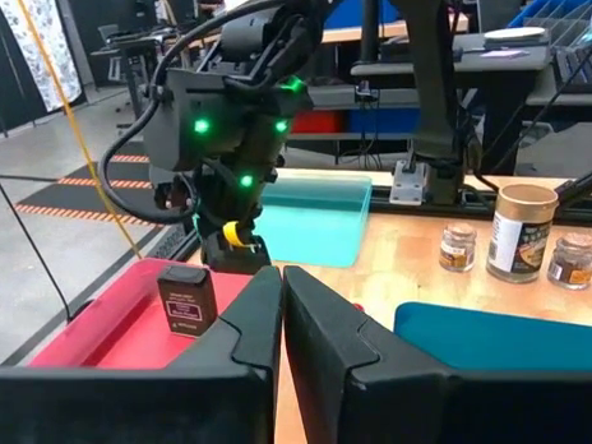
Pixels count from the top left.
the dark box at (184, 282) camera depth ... 46 cm
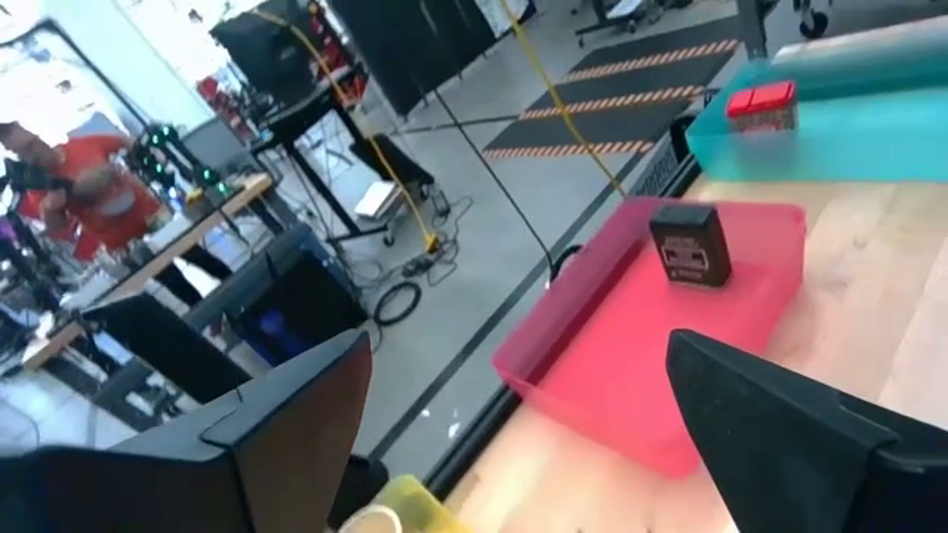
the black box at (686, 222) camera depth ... 43 cm
